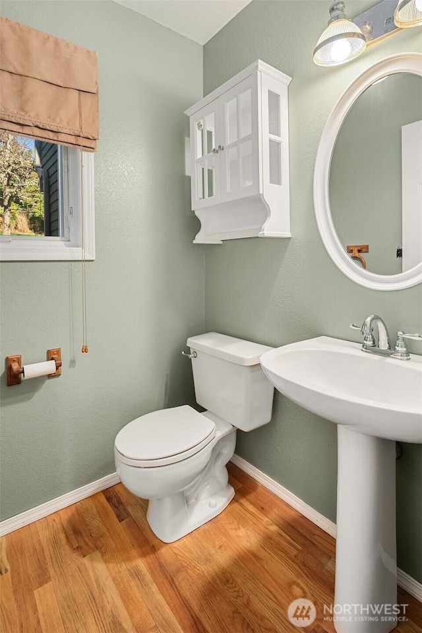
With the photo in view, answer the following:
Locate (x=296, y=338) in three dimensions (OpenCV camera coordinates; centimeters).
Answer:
(41, 11, 162)

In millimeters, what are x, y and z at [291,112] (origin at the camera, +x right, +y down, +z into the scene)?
(369, -933, 1548)

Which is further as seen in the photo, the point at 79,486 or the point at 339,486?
the point at 79,486

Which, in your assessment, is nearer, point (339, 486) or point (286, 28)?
point (339, 486)

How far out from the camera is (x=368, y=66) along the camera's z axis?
124 centimetres

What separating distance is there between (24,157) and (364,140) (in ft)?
4.99

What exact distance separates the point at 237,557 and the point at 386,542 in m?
0.63

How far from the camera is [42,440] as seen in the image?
1636 mm

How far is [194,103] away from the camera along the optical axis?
2.06m

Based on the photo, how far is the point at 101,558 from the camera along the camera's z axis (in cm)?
142

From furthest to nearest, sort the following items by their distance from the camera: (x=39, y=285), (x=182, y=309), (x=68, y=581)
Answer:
(x=182, y=309), (x=39, y=285), (x=68, y=581)

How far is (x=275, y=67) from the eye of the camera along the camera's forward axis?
1.61 metres

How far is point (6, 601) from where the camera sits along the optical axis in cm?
125

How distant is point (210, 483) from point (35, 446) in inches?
34.5

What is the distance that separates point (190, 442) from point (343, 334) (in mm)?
799

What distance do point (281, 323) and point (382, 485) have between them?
82 centimetres

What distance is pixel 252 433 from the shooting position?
1.93 meters

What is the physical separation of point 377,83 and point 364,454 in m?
1.30

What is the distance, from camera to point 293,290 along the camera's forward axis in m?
1.61

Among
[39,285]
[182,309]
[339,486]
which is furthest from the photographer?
[182,309]

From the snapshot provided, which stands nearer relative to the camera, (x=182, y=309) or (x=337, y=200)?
(x=337, y=200)

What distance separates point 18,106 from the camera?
1.42 metres

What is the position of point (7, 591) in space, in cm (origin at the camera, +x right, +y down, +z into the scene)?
(-77, 104, 128)
